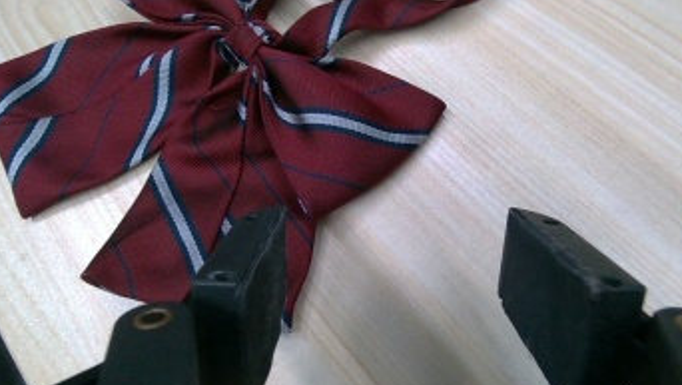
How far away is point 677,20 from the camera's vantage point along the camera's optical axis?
147mm

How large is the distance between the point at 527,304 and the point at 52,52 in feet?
0.593

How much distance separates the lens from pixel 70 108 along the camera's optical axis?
0.159 metres

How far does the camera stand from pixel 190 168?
0.144 metres

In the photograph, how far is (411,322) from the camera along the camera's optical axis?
12.4 centimetres

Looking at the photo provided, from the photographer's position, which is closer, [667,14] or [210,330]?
[210,330]

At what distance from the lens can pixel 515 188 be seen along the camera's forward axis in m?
0.134

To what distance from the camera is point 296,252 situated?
0.432 ft

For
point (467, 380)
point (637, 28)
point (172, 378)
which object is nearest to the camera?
point (172, 378)

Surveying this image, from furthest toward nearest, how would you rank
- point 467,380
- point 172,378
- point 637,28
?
point 637,28, point 467,380, point 172,378

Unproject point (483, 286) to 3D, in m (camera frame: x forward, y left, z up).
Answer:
(0.125, -0.042, -0.027)

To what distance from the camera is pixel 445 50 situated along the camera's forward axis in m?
0.154

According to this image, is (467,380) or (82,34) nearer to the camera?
(467,380)

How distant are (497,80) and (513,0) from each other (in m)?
0.035

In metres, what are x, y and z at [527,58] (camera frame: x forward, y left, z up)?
(0.149, -0.065, 0.046)

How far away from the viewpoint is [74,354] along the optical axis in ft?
0.434

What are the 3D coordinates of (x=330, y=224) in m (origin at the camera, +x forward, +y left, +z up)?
(0.137, 0.003, -0.010)

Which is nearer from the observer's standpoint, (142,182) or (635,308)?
(635,308)

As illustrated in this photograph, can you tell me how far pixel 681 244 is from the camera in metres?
0.122

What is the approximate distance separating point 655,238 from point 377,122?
89mm

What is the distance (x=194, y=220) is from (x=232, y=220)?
0.042 ft

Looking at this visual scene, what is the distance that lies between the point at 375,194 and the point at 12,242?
12.4 cm

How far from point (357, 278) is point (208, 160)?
0.062m
